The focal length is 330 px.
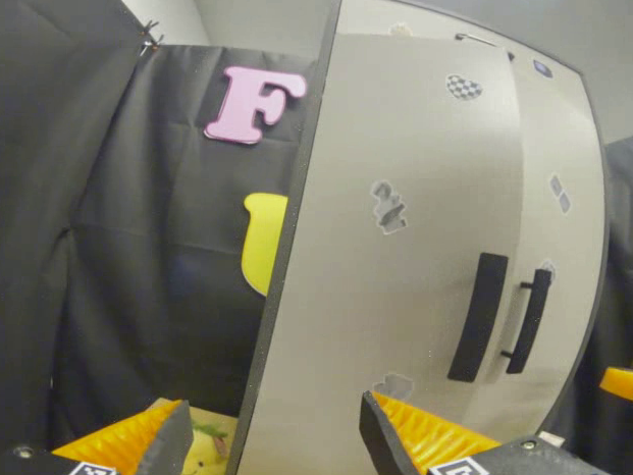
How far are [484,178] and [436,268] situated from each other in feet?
0.472

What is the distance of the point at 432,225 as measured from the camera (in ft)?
1.211

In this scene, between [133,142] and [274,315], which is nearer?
[274,315]

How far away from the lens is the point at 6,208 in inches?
21.25

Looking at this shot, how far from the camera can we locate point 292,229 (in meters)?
0.402

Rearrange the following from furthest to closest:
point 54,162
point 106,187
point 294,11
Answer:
point 294,11 > point 106,187 > point 54,162

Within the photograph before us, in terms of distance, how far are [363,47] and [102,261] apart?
97.3 centimetres

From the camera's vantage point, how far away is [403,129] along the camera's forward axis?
389 mm

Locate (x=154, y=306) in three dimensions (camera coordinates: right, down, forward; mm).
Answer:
(-491, 243, 888)

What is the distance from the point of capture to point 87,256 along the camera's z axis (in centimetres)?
85.7

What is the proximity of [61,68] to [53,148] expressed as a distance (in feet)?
0.929

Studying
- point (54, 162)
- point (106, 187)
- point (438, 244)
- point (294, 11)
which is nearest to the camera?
point (438, 244)

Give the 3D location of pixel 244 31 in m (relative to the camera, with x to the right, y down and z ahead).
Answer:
(-0.515, -1.932, 2.118)

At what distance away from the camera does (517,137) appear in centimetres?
37.1

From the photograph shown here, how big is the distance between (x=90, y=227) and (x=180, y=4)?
6.352ft

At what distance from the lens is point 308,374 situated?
0.371m

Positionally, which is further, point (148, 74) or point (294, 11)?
point (294, 11)

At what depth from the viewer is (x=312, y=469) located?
36.6cm

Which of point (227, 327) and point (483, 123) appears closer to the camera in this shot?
point (483, 123)

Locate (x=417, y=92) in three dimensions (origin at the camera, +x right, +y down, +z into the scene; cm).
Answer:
(14.6, -22.4, 39.3)

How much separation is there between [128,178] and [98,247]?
0.275 meters

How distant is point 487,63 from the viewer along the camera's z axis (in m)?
0.388

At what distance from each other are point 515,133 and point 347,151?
9.76 inches
